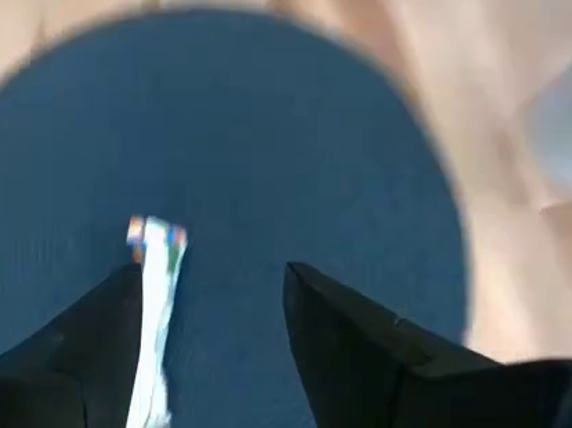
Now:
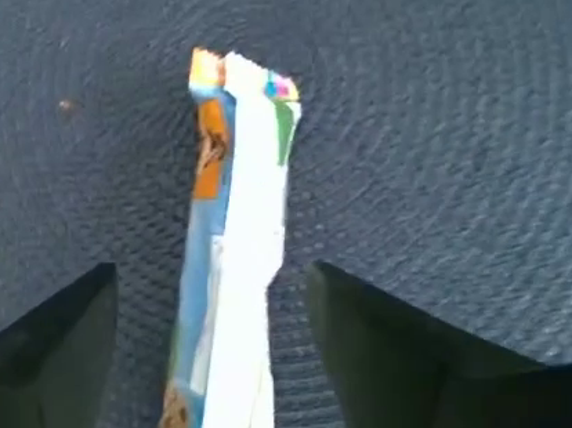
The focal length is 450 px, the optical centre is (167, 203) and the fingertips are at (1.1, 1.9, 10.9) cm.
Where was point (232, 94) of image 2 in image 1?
[146, 243]
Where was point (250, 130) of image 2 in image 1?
[152, 261]
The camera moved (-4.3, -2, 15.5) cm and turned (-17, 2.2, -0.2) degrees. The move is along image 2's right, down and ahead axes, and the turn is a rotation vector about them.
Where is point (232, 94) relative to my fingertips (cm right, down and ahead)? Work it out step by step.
Match in image 1: (146, 243)
Lens distortion: small
Corrected for the turn = (146, 243) rotated by (17, -2.2, 0.2) degrees = (128, 108)
Disparity in x = 128 - 232 = -104 px
Pixels from centre = 128 - 167 = -39 px
Depth = (focal length * move right - pixels from centre * move ahead) / disparity = (450 * (-4.3) - (-39) * 15.5) / (-104) = (-1935 - (-604.5)) / (-104) = -1330.5 / (-104) = 12.8 cm
Right of the camera = (x - centre x) * depth / focal length = (232 - 167) * 12.8 / 450 = 1.8 cm
Down from the camera = (y - centre y) * depth / focal length = (94 - 203) * 12.8 / 450 = -3.1 cm
From the fingertips = (right, down, depth) - fingertips = (1.8, -3.1, 12.8) - (1.1, 1.9, 10.9) = (0.7, -5.0, 1.9) cm
If I closed now, would that point be between the fingertips? no
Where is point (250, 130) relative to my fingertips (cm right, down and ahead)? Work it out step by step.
Match in image 1: (152, 261)
Lens distortion: small
Corrected for the turn = (152, 261) rotated by (17, -2.2, 0.2) degrees = (134, 126)
Disparity in x = 134 - 250 = -116 px
Pixels from centre = 134 - 167 = -33 px
Depth = (focal length * move right - pixels from centre * move ahead) / disparity = (450 * (-4.3) - (-33) * 15.5) / (-116) = (-1935 - (-511.5)) / (-116) = -1423.5 / (-116) = 12.3 cm
Right of the camera = (x - centre x) * depth / focal length = (250 - 167) * 12.3 / 450 = 2.3 cm
Down from the camera = (y - centre y) * depth / focal length = (130 - 203) * 12.3 / 450 = -2.0 cm
From the fingertips = (right, down, depth) - fingertips = (2.3, -2.0, 12.3) - (1.1, 1.9, 10.9) = (1.2, -3.9, 1.4) cm
If I closed now, would that point be between the fingertips? no
